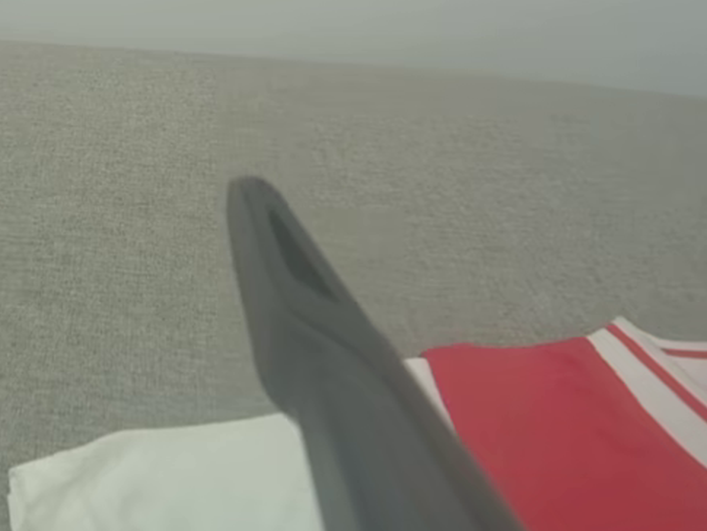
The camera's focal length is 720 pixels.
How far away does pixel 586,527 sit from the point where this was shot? 9.3 inches, roughly.
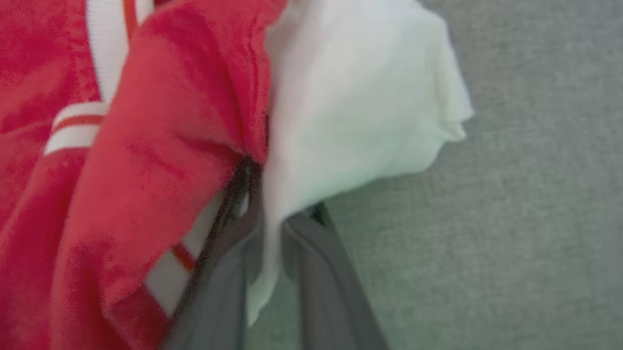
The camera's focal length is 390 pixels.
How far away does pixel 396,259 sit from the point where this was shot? 4.2 inches, roughly.
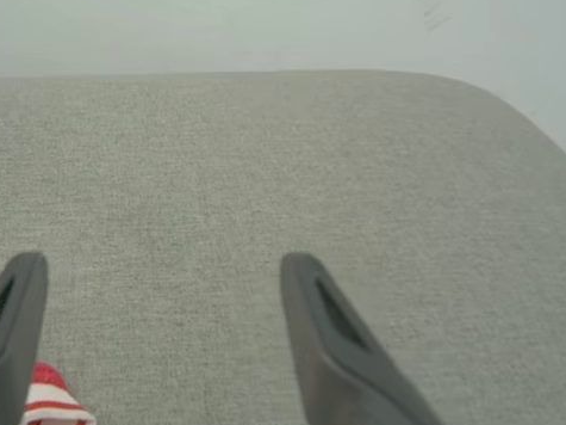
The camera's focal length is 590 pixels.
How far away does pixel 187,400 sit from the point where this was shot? 8.4 inches, roughly.
